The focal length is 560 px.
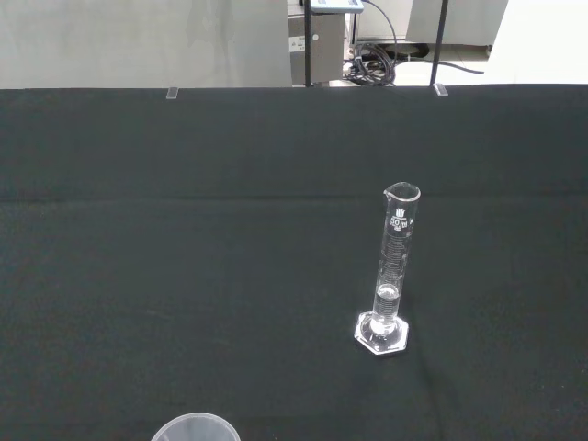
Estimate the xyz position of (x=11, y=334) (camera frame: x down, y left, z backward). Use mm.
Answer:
(124, 311, -618)

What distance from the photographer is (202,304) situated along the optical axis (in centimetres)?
65.3

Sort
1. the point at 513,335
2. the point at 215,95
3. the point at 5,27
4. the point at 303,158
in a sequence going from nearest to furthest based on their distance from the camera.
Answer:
the point at 513,335 → the point at 303,158 → the point at 215,95 → the point at 5,27

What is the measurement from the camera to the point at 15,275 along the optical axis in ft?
2.25

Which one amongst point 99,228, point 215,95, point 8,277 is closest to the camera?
point 8,277

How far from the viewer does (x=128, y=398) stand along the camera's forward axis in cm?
56.0

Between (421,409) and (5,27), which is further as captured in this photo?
(5,27)

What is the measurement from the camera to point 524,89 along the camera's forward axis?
3.507 ft

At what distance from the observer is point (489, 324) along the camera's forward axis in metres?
0.64

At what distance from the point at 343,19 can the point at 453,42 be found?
0.75 metres

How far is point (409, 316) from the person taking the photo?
2.109ft

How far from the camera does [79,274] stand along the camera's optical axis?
688mm

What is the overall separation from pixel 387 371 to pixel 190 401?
202 mm

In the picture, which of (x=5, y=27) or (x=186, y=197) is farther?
(x=5, y=27)

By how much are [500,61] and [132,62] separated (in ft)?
3.81

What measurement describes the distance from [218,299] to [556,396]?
1.222 ft

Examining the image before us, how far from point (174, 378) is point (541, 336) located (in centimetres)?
39.9

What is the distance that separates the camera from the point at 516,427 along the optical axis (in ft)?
1.78

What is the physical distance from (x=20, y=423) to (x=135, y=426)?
110 millimetres

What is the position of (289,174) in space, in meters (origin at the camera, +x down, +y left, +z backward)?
(-0.072, 0.010, -0.849)

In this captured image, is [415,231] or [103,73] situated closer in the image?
[415,231]

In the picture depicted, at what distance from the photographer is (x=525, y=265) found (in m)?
0.71

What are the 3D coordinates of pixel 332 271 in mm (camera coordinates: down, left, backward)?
(62, -44, -694)
